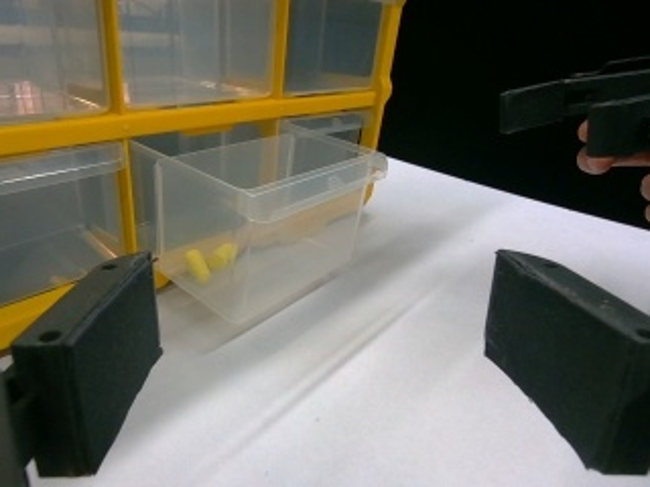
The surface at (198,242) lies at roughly 23.7 cm from the camera.
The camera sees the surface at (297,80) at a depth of 33.0 cm.
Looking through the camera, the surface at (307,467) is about 19.6 cm away.
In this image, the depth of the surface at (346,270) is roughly 35.6 cm.
